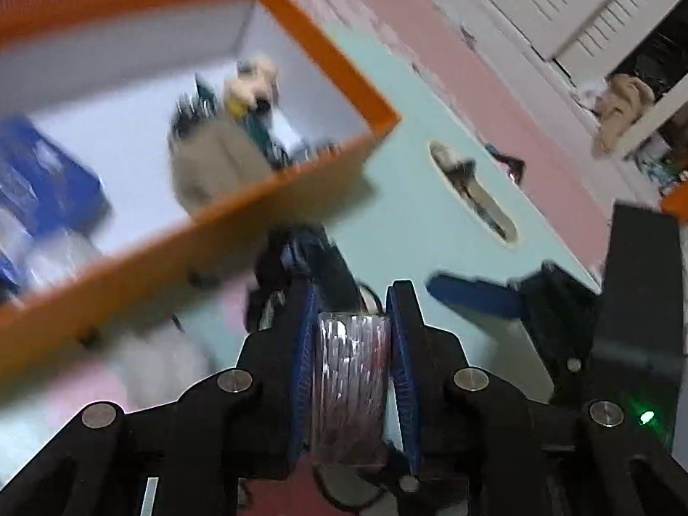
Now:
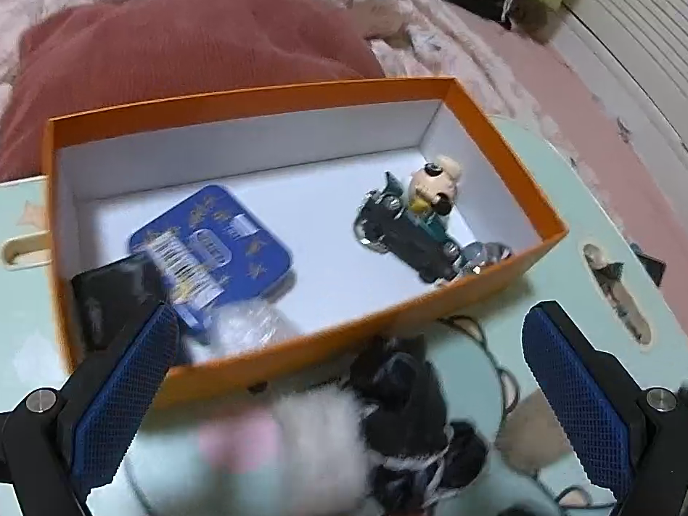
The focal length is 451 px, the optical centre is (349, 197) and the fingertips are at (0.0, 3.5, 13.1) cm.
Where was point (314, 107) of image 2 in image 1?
[110, 22]
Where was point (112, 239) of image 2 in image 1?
out of view
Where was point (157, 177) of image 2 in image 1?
out of view
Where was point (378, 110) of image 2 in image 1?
[186, 17]
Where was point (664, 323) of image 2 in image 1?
[527, 218]
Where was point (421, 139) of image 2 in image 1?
[236, 43]
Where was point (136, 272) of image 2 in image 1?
out of view
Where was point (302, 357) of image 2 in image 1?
[121, 288]
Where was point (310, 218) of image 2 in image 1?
[119, 139]
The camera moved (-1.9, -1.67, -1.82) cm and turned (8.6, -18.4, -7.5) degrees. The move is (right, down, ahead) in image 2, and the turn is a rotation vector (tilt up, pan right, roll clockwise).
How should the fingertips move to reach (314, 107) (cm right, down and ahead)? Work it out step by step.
Match in image 1: (110, 22)
Lens distortion: too large to triangulate
Estimated depth ~ 23.4 cm
Right of the camera ~ -1.9 cm
Down from the camera ~ -4.8 cm
From the fingertips = (right, down, depth) - fingertips = (-1.9, -4.8, 23.4) - (0.0, 3.5, 13.1) = (-1.9, -8.3, 10.3) cm
Between the fingers? no
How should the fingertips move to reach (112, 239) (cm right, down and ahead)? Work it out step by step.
Match in image 1: out of view, so can't triangulate
Estimated depth ~ 20.7 cm
Right of the camera ~ -12.1 cm
Down from the camera ~ 2.2 cm
From the fingertips = (right, down, depth) - fingertips = (-12.1, 2.2, 20.7) - (0.0, 3.5, 13.1) = (-12.1, -1.3, 7.6) cm
Between the fingers? no
